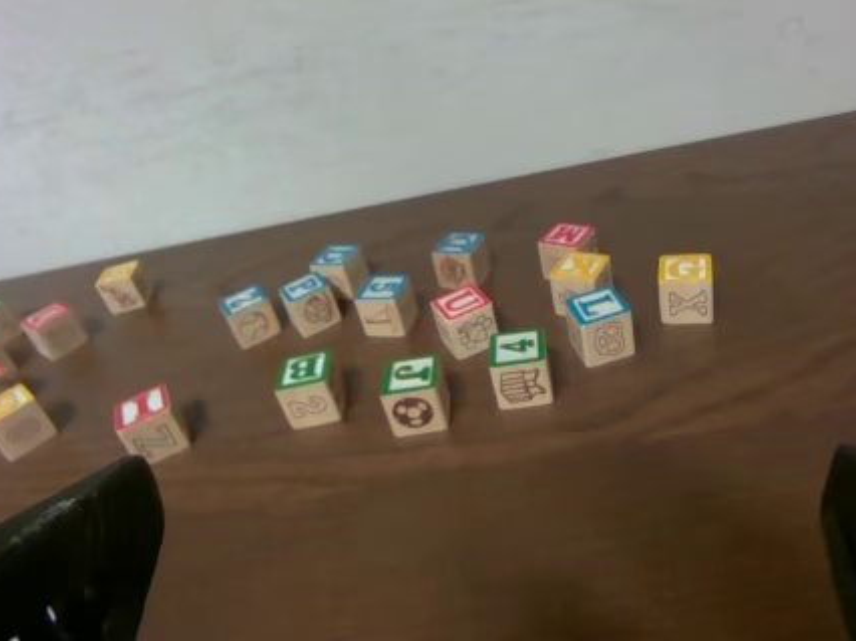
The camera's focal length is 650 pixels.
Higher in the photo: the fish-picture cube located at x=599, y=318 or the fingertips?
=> The fish-picture cube located at x=599, y=318
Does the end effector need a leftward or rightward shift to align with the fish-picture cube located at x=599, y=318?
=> Right
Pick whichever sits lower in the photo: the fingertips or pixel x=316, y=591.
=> Pixel x=316, y=591
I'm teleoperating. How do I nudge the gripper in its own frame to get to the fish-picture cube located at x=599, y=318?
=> Right 6.4 cm, then down 9.8 cm, then forward 24.4 cm
